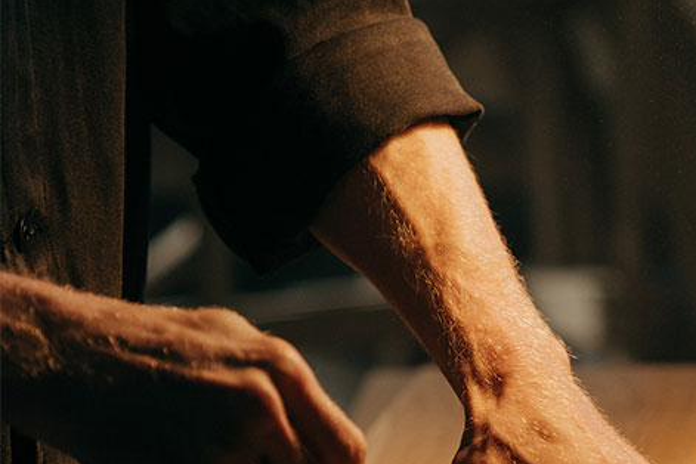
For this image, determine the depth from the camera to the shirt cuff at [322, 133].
I'd say 44.9 in.
